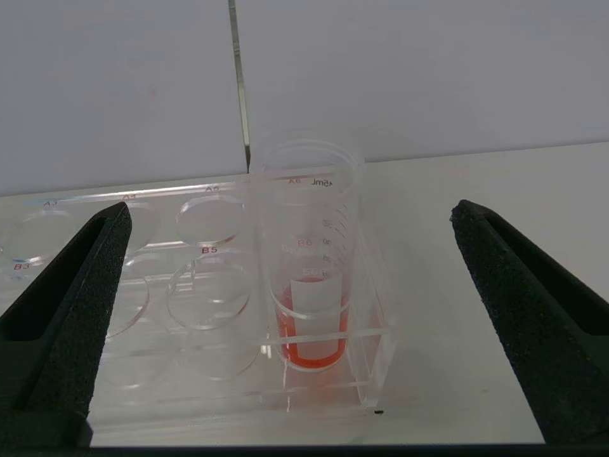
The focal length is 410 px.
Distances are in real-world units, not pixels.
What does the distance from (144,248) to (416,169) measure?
213 millimetres

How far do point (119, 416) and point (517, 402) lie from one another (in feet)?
0.62

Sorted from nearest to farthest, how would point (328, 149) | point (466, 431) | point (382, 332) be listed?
point (466, 431) → point (382, 332) → point (328, 149)

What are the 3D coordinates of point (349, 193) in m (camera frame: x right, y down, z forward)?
(0.033, -0.026, 0.308)

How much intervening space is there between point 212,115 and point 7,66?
127mm

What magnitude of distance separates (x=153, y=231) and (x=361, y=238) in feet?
0.45

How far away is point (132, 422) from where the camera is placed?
18.8 cm

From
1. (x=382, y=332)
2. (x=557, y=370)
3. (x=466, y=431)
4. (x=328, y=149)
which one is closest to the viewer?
(x=557, y=370)

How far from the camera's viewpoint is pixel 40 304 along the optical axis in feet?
0.25

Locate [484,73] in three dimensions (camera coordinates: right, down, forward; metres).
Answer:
(0.120, -0.104, 0.287)

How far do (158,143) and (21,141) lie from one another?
0.311ft

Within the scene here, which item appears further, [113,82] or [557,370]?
[113,82]

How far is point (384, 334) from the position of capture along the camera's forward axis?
226mm

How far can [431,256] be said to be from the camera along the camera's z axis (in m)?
0.27

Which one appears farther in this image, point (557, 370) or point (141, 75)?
point (141, 75)

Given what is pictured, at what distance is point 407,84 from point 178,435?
0.25 metres

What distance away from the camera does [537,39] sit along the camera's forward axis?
0.28 metres

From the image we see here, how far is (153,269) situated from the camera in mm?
237

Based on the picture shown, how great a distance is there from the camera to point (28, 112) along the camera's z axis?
25.1 cm

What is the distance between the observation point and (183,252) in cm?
24.6

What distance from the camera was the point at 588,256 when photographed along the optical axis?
10.68 inches

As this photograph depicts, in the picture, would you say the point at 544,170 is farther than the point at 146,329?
Yes

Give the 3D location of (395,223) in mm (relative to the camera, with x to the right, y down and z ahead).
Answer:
(62, -4, 290)
